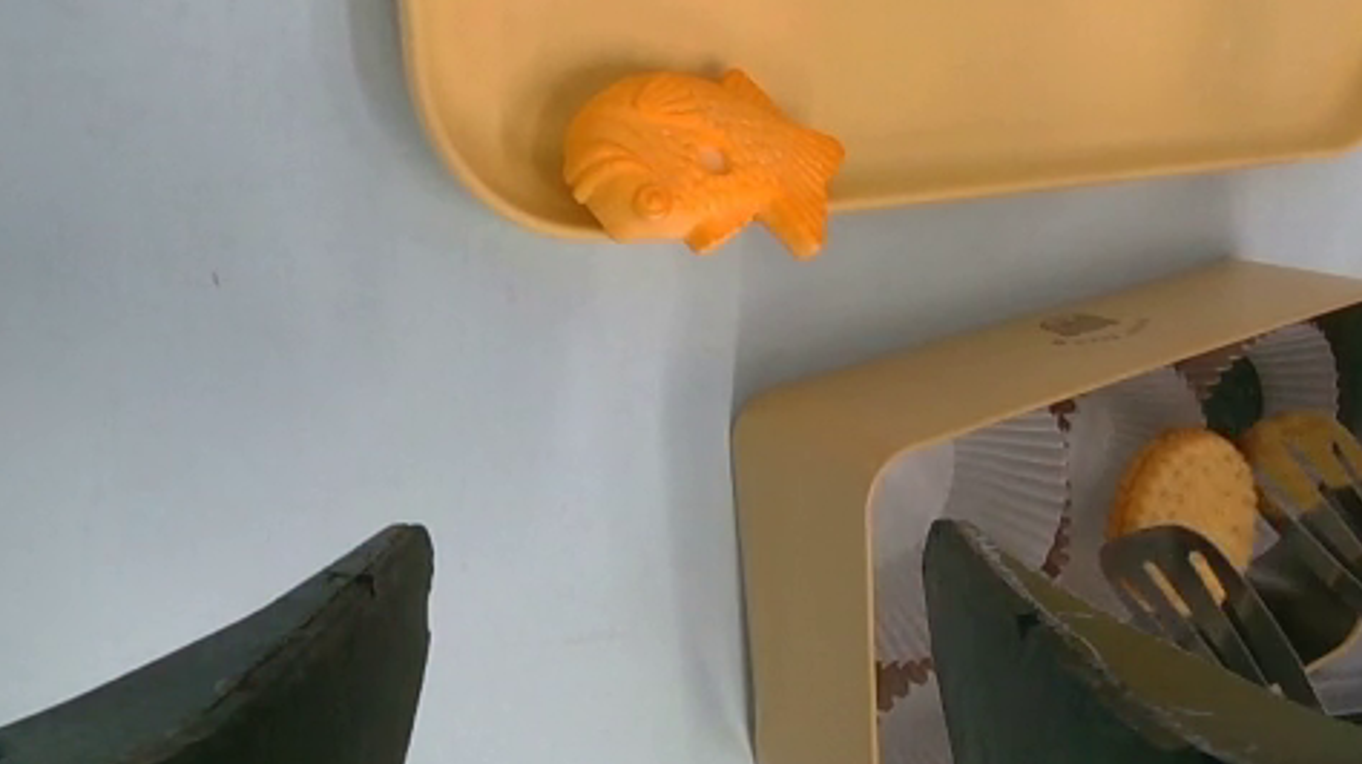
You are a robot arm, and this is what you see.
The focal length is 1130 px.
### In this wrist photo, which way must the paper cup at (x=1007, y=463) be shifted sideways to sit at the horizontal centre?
Left

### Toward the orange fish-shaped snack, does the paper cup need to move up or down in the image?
Up

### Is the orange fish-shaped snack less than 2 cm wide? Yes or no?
No

